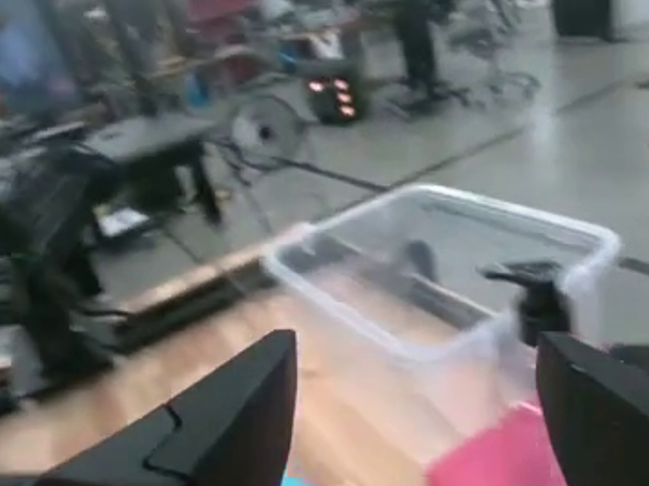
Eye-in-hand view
### Please report the distance between the lens and pixel (41, 395).
1: 636 mm 2: 212 mm 3: 1101 mm 4: 367 mm
1

### Could you work out the distance between pixel (148, 375) and pixel (299, 141)?
1: 1551 mm 2: 6756 mm 3: 3237 mm
3

### What's the spatial distance between pixel (239, 155) and pixel (26, 151)?
1: 3030 mm 2: 6196 mm
1

